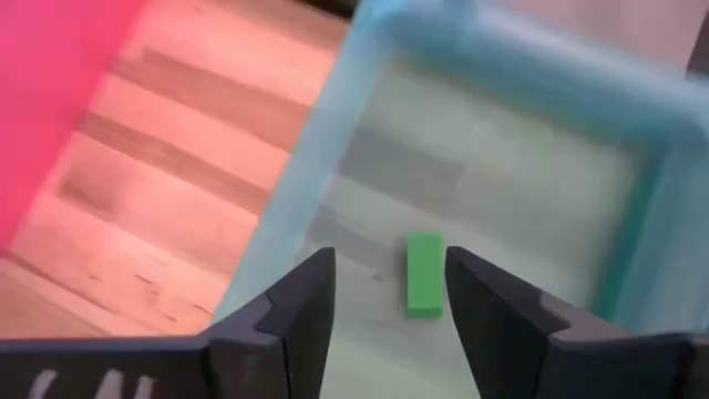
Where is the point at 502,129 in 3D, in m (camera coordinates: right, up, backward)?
(0.089, 0.046, -0.229)

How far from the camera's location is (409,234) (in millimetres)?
220

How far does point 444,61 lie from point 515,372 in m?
0.202

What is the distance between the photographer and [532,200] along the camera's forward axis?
0.222 meters

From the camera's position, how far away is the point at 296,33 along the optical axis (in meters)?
0.245

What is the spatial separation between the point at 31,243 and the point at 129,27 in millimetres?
155

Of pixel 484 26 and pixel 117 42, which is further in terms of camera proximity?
pixel 117 42

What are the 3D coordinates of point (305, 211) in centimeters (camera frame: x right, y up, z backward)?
(-3.6, -0.6, -22.5)

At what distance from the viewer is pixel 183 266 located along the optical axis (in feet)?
0.731

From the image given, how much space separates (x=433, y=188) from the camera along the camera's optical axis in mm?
225

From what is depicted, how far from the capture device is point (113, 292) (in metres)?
0.221

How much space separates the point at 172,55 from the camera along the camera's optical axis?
9.62 inches

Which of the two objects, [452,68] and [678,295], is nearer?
[678,295]

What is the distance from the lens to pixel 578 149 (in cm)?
22.6

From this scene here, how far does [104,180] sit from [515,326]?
0.259 meters

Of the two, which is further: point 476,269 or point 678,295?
point 678,295

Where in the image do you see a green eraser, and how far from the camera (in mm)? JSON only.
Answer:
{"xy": [422, 273], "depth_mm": 209}

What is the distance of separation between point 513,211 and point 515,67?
85 millimetres
